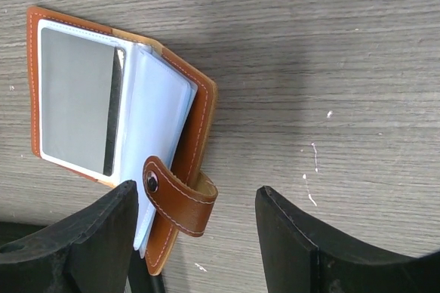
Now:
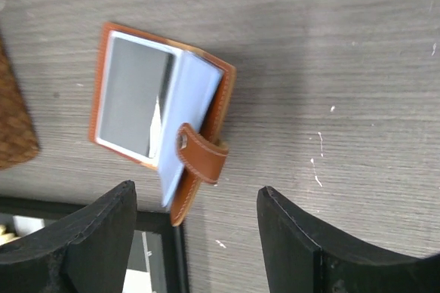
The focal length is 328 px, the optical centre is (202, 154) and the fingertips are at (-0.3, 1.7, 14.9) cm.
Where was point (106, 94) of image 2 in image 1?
[44, 101]
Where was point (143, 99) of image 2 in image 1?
[90, 106]
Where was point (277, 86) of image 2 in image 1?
[258, 86]
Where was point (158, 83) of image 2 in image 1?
[108, 85]
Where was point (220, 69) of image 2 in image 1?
[191, 82]
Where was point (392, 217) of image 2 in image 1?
[400, 239]
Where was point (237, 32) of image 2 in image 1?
[202, 16]
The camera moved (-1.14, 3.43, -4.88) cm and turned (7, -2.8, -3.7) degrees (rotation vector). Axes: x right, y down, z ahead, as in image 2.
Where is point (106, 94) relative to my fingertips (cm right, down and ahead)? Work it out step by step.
Same point in image 1: (44, 101)
Lens distortion: small
With the camera's turn undone = (44, 101) rotated by (-7, 2.8, 3.7) degrees = (68, 133)
Disparity in y = 133 - 94 = 39 px
Pixels from centre = 133 - 154 = -21 px
Depth = (focal length · move down - pixels from centre · move ahead) / disparity = (328 · 3.43 - (-21) · (-4.88)) / 39 = (1125.04 - 102.48) / 39 = 1022.56 / 39 = 26.2 cm
Right of the camera = (x - centre x) · depth / focal length = (106 - 202) · 26.2 / 328 = -7.7 cm
Down from the camera = (y - centre y) · depth / focal length = (94 - 154) · 26.2 / 328 = -4.8 cm
Offset = (right, down, depth) - fingertips = (-7.7, -4.8, 26.2) - (-0.3, 1.7, 14.9) = (-7.4, -6.5, 11.3) cm
Is that point where the fingertips would close? no
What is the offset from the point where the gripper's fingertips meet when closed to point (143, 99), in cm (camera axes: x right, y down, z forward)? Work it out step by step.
Same point in image 1: (90, 106)
Lens distortion: small
With the camera's turn undone = (90, 106) rotated by (-7, 2.8, 3.7) degrees = (111, 140)
Disparity in y = 140 - 99 = 41 px
Pixels from centre = 140 - 154 = -14 px
Depth = (focal length · move down - pixels from centre · move ahead) / disparity = (328 · 3.43 - (-14) · (-4.88)) / 41 = (1125.04 - 68.32) / 41 = 1056.72 / 41 = 25.8 cm
Right of the camera = (x - centre x) · depth / focal length = (143 - 202) · 25.8 / 328 = -4.6 cm
Down from the camera = (y - centre y) · depth / focal length = (99 - 154) · 25.8 / 328 = -4.3 cm
Offset = (right, down, depth) - fingertips = (-4.6, -4.3, 25.8) - (-0.3, 1.7, 14.9) = (-4.3, -6.0, 10.9) cm
Is that point where the fingertips would close? no
